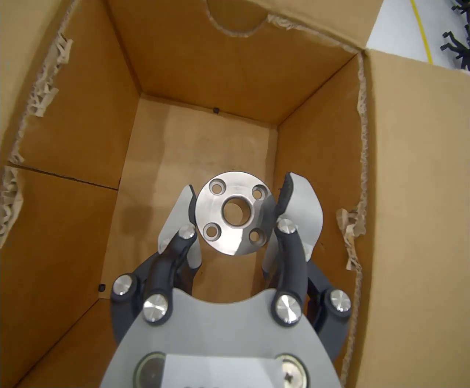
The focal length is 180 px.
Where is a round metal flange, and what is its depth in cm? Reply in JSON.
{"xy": [240, 189], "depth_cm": 11.9}
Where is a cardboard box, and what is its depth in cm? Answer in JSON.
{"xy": [118, 124], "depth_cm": 20.0}
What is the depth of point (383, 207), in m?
0.116
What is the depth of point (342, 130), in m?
0.150
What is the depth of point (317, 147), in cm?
18.2
